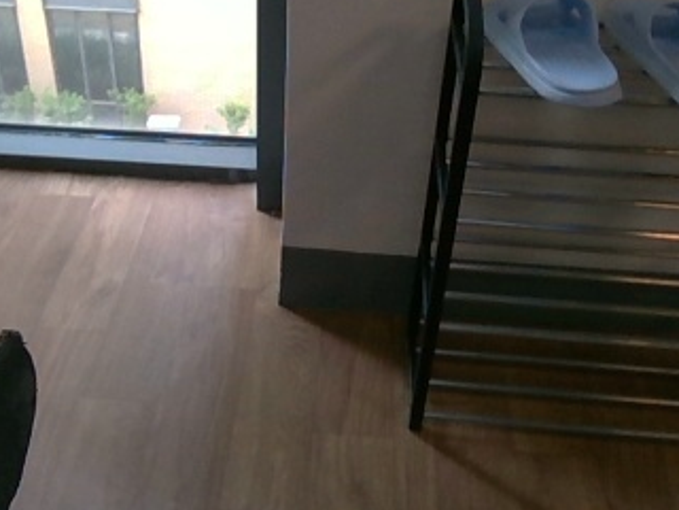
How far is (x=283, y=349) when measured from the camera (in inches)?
44.78

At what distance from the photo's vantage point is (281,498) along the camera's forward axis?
95.3cm

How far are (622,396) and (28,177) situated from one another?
1.040 meters

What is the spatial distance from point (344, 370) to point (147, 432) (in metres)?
0.261

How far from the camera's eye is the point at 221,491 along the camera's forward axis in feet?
3.140

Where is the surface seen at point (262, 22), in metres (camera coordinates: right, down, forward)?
(-0.112, -0.334, 1.192)

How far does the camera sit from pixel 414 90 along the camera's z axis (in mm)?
994

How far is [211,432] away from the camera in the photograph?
102.0cm

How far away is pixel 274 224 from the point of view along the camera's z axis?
4.523ft

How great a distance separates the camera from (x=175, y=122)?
160.7cm

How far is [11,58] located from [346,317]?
86.2 centimetres

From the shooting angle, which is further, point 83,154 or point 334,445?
point 83,154

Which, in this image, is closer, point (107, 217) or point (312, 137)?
point (312, 137)

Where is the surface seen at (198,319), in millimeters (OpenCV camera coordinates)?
(-197, 89, 1181)

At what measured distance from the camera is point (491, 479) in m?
0.984

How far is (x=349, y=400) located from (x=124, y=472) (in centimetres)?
28.1

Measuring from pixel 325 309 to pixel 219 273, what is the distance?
6.92 inches

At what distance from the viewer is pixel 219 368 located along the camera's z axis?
1.105m

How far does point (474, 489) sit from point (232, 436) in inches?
11.17

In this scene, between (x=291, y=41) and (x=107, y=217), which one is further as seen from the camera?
(x=107, y=217)

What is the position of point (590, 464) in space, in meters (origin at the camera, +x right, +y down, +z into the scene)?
(0.286, 0.237, 1.005)
